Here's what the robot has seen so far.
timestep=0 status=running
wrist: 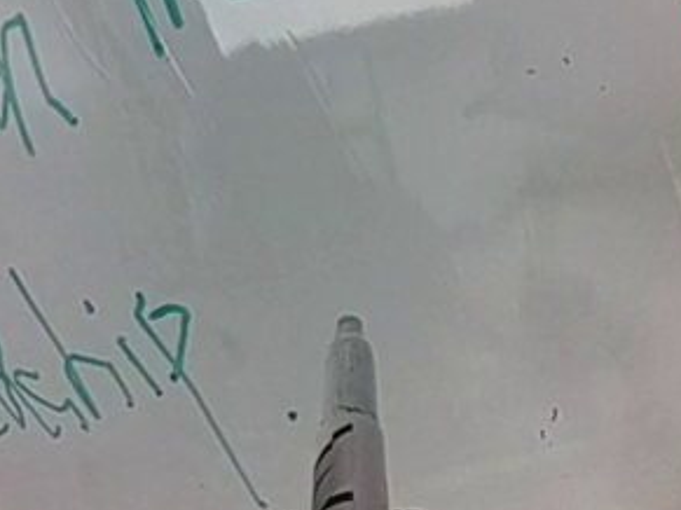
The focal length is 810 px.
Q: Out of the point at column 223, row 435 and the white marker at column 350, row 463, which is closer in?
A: The white marker at column 350, row 463 is the nearer one.
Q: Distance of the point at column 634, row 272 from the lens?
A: Depth: 7.6 in.
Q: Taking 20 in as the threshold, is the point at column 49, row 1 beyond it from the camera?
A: nope
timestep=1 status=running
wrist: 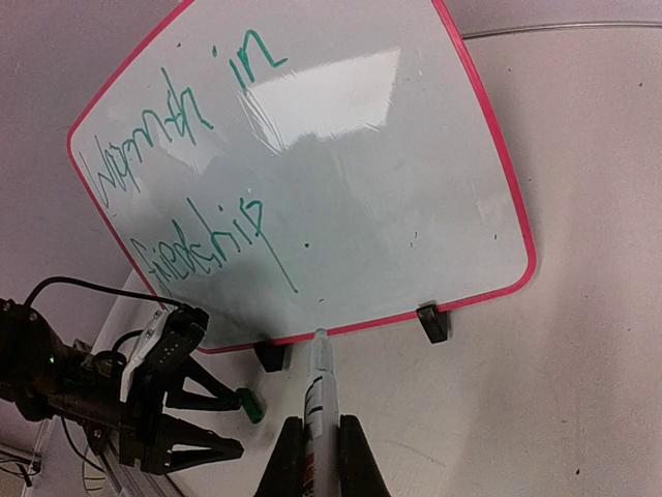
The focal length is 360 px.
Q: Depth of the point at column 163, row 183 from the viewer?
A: 10.7 in.
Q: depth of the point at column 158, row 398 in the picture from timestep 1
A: It's roughly 9.6 in from the lens.
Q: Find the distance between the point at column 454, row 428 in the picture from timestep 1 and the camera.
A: I'd say 8.6 in.
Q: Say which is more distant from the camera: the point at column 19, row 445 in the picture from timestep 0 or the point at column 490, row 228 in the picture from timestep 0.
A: The point at column 19, row 445 in the picture from timestep 0 is the more distant one.
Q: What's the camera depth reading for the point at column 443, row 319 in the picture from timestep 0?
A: 8.5 in.
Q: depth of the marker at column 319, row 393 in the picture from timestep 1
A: 4.0 in.
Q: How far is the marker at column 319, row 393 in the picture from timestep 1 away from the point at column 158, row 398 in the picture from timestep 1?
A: Just about 8.1 in.
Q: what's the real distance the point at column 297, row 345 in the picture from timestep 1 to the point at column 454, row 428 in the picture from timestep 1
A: It's about 6.7 in.
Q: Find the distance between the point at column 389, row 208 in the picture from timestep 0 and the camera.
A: 8.1 in from the camera.
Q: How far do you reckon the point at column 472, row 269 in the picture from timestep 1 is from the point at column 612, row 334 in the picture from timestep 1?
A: Around 4.6 in, point to point.
